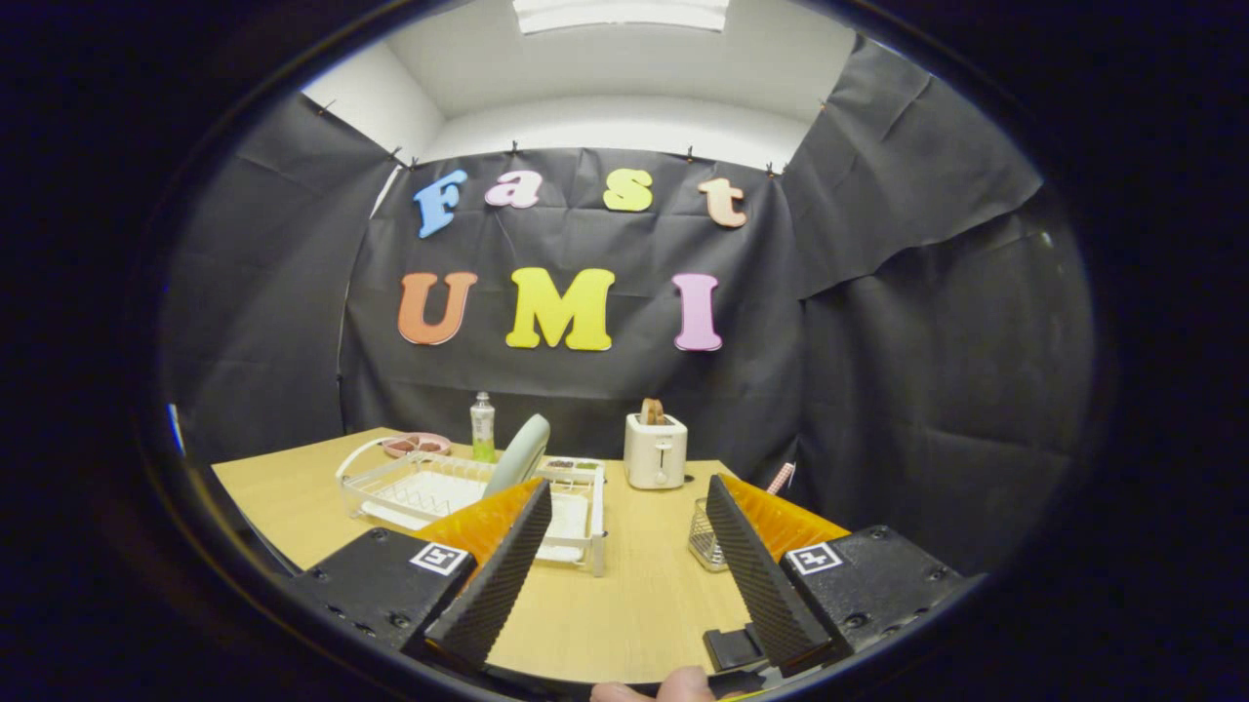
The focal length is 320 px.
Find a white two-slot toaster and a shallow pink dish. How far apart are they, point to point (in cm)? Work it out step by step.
White two-slot toaster: at (655, 449), depth ≈ 64.8 cm
Shallow pink dish: at (417, 445), depth ≈ 70.2 cm
Offset in the image plane ≈ 66.2 cm
Depth offset = 70.2 - 64.8 = 5.4 cm
Total distance = √(offset in the image plane² + depth offset²) = √(66.2² + 5.4²) = 66.4 cm
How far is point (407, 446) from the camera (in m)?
0.67
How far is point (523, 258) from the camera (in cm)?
98.0
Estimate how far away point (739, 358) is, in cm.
104.9
